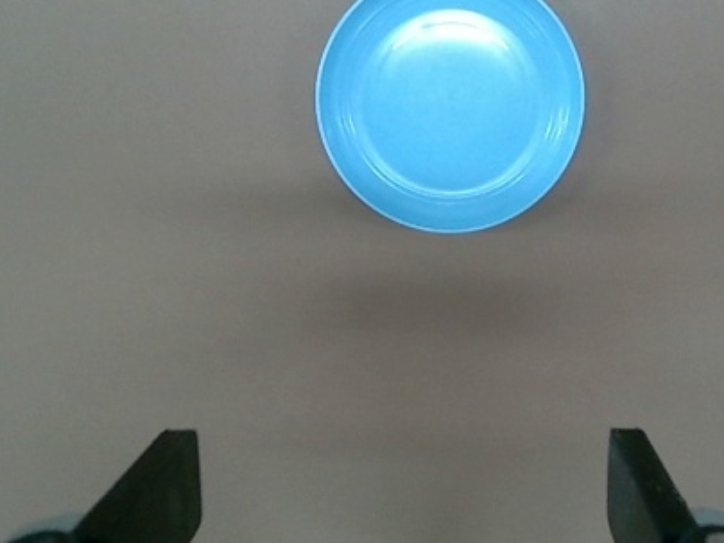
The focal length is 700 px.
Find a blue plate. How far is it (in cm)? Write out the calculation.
Position in the image: (450, 76)
Edge pixels: (316, 98), (583, 98)
Span in pixels = 583 − 316 = 267 px
Physical span ≈ 19.5 cm
Depth = focal length × physical span ÷ span in pixels = 700 × 19.5 ÷ 267 = 51.1 cm
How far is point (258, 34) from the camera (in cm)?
51.9
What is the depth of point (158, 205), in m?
0.543
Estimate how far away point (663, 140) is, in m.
0.537
